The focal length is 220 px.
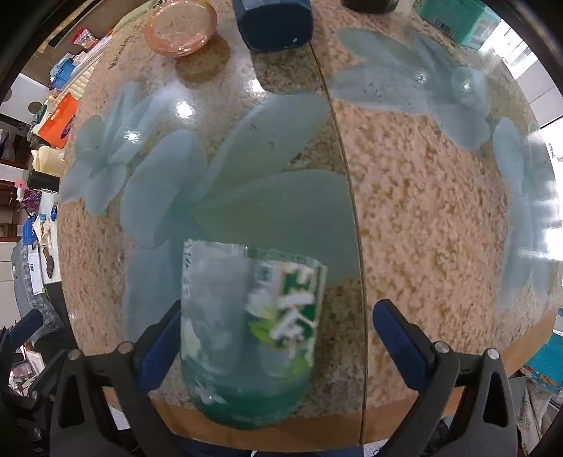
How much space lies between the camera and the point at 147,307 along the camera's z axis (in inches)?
5.27

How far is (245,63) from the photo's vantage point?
12.7 cm

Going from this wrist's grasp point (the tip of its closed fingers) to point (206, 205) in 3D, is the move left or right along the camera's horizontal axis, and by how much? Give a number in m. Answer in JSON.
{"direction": "left", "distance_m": 0.049}

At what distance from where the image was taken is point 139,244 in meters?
0.134

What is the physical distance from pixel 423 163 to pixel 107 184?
0.815 ft

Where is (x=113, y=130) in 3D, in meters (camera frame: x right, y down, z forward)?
(-0.166, -0.106, 0.141)

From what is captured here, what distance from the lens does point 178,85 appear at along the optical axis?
0.133 meters

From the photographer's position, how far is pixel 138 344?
66 mm

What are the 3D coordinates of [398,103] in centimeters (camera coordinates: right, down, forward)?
(8.1, -9.7, 11.4)

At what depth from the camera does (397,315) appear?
88mm

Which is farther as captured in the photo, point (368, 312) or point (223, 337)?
point (368, 312)

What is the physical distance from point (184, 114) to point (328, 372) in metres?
0.210

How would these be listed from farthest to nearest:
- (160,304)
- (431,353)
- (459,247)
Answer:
(160,304) > (459,247) > (431,353)

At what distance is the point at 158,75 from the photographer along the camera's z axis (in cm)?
13.7

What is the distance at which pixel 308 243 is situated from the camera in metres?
0.121

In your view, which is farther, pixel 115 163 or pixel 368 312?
pixel 115 163

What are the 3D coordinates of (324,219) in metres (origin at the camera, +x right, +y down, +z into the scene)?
(0.023, -0.011, 0.120)

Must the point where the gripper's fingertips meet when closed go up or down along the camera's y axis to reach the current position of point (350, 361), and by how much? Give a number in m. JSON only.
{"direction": "down", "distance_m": 0.042}

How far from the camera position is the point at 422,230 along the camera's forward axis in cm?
11.3

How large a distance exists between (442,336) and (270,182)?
158 millimetres

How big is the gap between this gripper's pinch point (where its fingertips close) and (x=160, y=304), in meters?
0.090

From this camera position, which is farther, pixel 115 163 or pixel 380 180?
pixel 115 163

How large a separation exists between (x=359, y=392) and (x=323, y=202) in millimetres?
132

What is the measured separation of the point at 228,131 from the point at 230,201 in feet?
0.159

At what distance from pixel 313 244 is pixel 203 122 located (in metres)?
0.113

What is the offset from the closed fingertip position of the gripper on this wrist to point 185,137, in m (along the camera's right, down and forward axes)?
(-0.071, -0.109, 0.001)

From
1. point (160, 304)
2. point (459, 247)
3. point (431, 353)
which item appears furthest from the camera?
point (160, 304)
